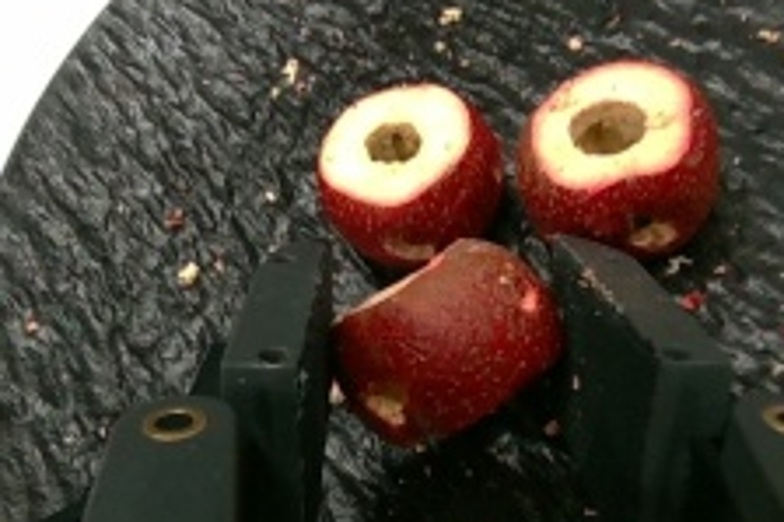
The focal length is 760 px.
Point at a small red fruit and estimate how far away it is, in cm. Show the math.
Pixel: (407, 155)
Endpoints: (326, 214), (492, 131)
Span in pixels = √((492 − 326)² + (214 − 131)²) = 186 px
True span ≈ 3.0 cm
Distance = focal length × true span ÷ span in pixels = 760 × 3.0 ÷ 186 = 12.3 cm
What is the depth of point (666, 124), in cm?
10.7
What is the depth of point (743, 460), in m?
0.064
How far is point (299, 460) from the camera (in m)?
0.072
